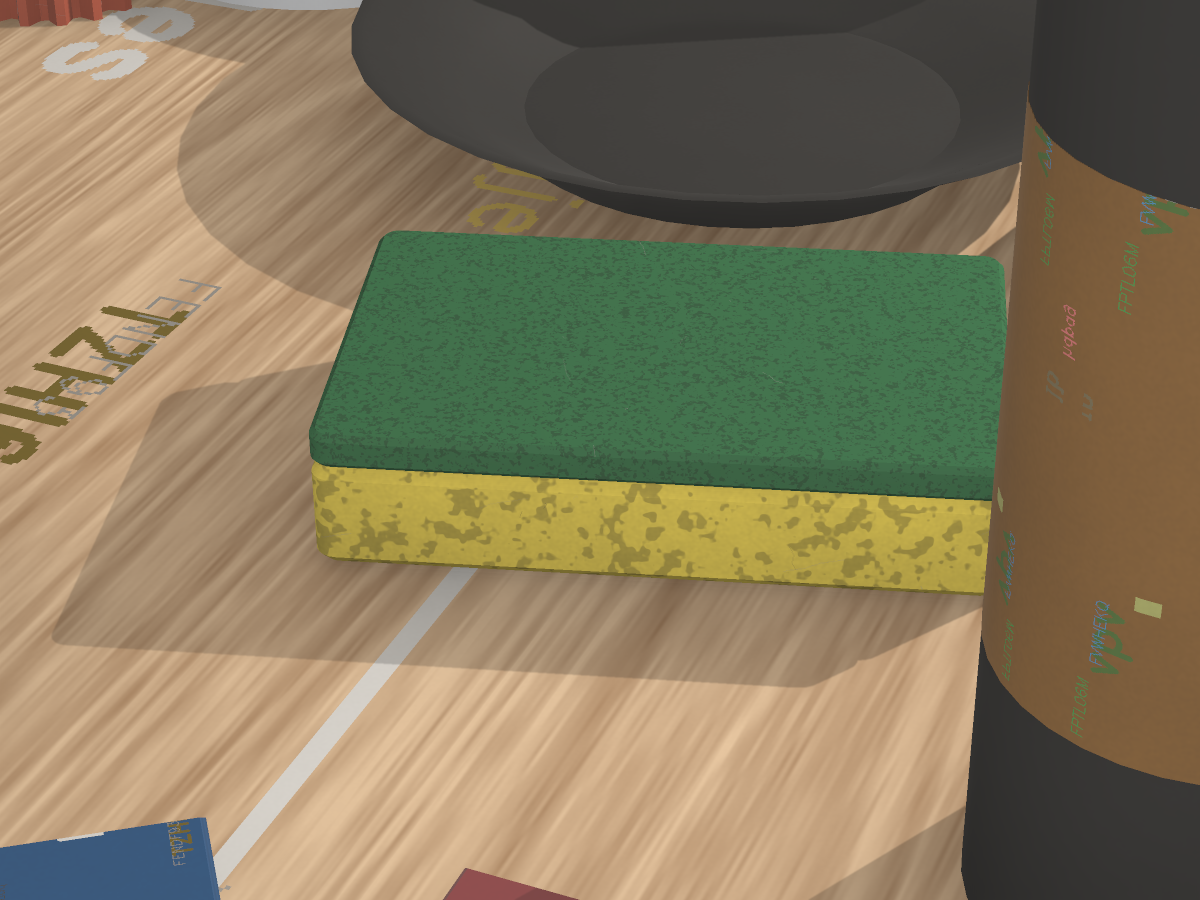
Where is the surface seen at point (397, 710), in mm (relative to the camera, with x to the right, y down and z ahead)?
(-30, 39, 399)

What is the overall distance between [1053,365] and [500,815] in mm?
114

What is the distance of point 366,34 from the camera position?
0.56m

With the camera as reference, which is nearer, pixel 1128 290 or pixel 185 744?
pixel 1128 290

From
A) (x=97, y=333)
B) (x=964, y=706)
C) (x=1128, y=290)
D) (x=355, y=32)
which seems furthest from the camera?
(x=355, y=32)

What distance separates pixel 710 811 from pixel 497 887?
63mm

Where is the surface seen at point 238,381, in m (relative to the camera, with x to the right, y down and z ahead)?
(-0.065, -0.012, 0.481)

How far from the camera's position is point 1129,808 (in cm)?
32.6

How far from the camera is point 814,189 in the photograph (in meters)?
0.54

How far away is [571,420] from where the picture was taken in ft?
1.38

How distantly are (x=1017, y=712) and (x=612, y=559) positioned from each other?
103 mm

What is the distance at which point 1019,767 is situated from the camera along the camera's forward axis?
338 mm

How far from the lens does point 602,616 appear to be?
419 mm

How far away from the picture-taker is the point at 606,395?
0.43 m

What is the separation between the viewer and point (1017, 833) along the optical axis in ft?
1.12

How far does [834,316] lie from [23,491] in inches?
5.48

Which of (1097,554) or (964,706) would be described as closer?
(1097,554)
